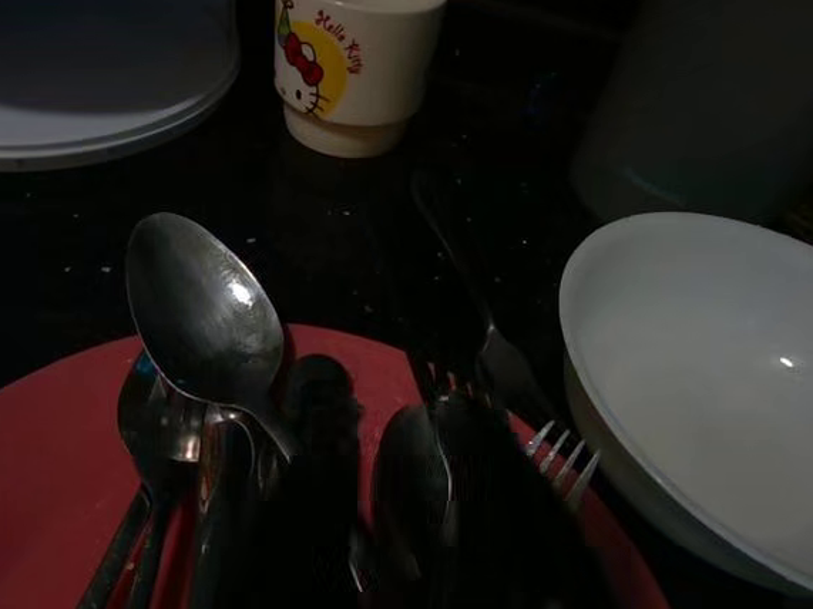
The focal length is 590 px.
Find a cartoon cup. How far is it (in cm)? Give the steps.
Position in the image: (350, 64)
Edges: (275, 79), (425, 79)
Apparent size = 425 − 275 = 150 px
Actual size ≈ 7.7 cm
Distance from the camera = focal length × actual size / apparent size = 590 × 7.7 / 150 = 30.3 cm
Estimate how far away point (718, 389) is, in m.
0.25
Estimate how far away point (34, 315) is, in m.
0.22
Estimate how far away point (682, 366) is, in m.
0.25
